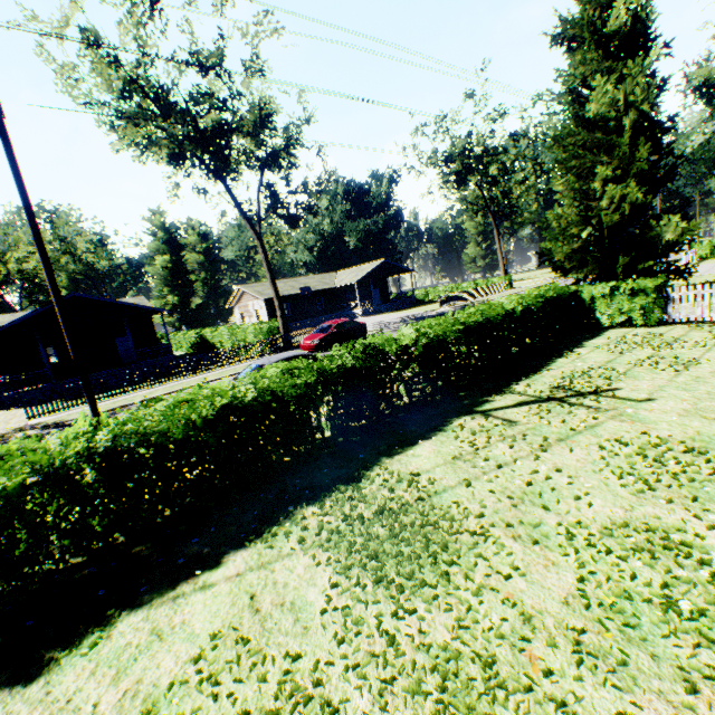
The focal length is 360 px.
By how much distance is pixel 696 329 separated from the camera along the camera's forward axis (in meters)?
11.9

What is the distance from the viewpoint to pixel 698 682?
2.66 meters

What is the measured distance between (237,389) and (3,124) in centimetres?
753

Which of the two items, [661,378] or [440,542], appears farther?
[661,378]

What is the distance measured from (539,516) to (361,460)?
3363mm

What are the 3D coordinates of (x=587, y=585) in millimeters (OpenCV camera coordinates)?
(2305, 2294, 3590)

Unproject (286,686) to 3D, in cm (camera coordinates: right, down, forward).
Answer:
(-63, 292, 317)

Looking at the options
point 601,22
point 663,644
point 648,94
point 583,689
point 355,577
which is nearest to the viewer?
point 583,689

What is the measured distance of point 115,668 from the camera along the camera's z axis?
365 cm

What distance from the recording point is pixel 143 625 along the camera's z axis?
4129 millimetres

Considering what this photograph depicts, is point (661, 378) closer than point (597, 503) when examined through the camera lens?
No

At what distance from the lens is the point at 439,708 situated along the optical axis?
2.75 m

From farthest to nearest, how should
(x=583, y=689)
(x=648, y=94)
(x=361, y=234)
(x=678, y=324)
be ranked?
(x=361, y=234) → (x=648, y=94) → (x=678, y=324) → (x=583, y=689)

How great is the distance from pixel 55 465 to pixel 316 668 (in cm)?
421

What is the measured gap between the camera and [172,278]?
64812 millimetres

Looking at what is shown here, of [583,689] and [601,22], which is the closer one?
[583,689]

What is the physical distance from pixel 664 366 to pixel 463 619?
899cm

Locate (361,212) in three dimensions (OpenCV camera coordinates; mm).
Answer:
(687, -25407, 62781)

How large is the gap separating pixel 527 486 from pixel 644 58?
73.1ft

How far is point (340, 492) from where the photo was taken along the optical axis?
611 centimetres

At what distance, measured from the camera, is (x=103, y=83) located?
20.0m

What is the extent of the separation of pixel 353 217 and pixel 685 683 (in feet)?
222

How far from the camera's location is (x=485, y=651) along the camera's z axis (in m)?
3.15
